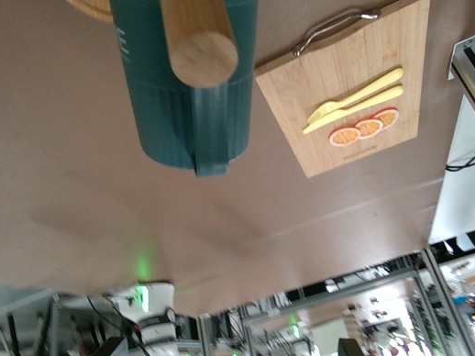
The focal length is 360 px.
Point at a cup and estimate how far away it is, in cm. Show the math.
Pixel: (189, 110)
Opposite edges: (127, 88), (251, 88)
Span in the image = 251 - 127 = 124 px
True span: about 5.7 cm
Distance from the camera = focal length * true span / span in the image = 360 * 5.7 / 124 = 16.5 cm
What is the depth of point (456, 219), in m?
1.342
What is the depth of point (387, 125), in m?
0.655
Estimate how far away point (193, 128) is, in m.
0.162
